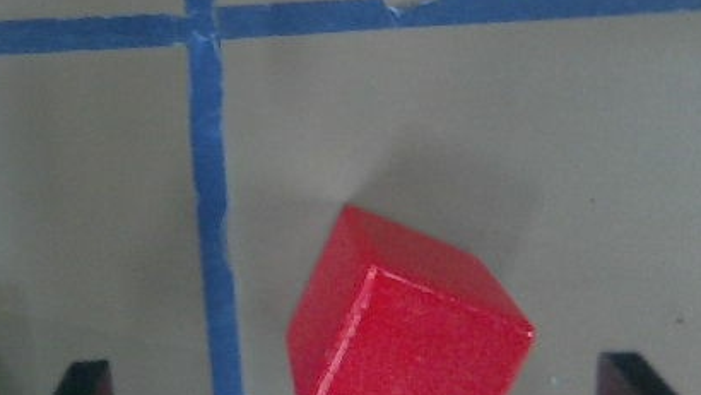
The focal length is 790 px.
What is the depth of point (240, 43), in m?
0.24
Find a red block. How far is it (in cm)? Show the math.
Position in the image: (409, 341)
Edges: (302, 300), (507, 391)
Size in the image = sqrt((507 - 302)^2 + (391 - 300)^2) = 224 px
Physical size: about 6.4 cm
Distance from the camera = focal length * physical size / size in the image = 790 * 6.4 / 224 = 22.6 cm
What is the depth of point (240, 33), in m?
0.24
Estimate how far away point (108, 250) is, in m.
0.25
